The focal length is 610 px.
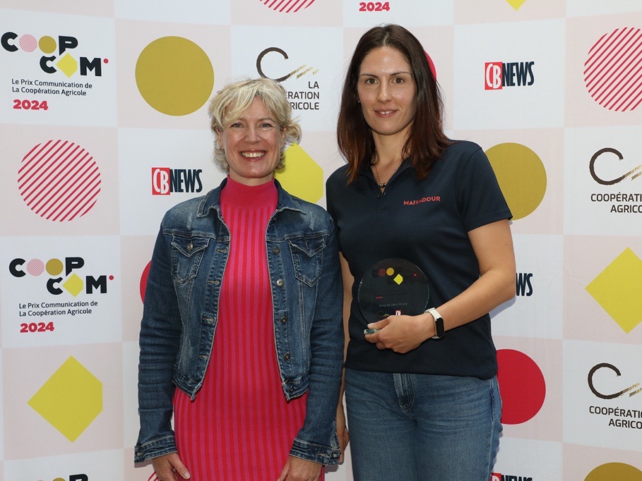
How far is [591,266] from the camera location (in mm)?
2308

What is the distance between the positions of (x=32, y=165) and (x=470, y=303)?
1.66 meters

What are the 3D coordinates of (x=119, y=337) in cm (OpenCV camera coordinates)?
(-78, 38, 238)

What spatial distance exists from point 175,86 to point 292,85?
0.46 meters

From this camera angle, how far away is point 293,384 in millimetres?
1816

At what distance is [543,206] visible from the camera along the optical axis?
2.35 m

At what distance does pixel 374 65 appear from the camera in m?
1.89

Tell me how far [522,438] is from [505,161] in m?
1.10

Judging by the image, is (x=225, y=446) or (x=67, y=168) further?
(x=67, y=168)

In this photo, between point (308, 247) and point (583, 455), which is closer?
point (308, 247)

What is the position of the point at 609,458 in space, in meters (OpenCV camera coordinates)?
(1.10, 0.83, 2.33)

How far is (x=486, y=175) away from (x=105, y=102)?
1459mm

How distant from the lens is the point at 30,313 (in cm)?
229

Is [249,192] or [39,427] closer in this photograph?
[249,192]

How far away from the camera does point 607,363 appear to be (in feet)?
7.57

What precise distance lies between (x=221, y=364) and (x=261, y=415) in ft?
0.64

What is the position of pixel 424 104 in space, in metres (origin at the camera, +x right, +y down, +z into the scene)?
(0.31, -0.41, 1.87)

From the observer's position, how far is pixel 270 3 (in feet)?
7.91

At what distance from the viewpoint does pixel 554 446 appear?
2384mm

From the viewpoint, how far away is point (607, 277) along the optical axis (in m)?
2.29

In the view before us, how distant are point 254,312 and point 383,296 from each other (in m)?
0.38
